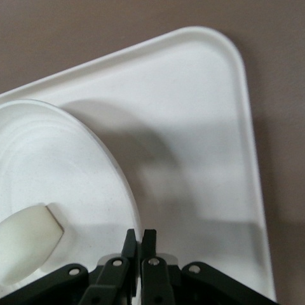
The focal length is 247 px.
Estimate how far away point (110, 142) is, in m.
0.19
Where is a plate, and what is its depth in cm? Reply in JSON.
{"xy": [30, 159], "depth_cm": 20.9}
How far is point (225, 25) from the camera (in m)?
0.15
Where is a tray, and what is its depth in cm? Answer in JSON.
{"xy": [207, 127], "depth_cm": 15.9}
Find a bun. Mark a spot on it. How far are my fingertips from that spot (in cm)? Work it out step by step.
Where the fingertips would meet: at (141, 243), depth ~ 16.4 cm
Bun: at (20, 243), depth ~ 18.1 cm
Ahead = object depth - fingertip depth = 18.1 - 16.4 = 1.7 cm
Right of the fingertips ~ -9.1 cm
Down from the fingertips ~ 0.7 cm
Straight-line distance = sqrt(ahead**2 + right**2 + down**2) = sqrt(1.7**2 + (-9.1)**2 + 0.7**2) = 9.3 cm
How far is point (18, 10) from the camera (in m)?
0.23
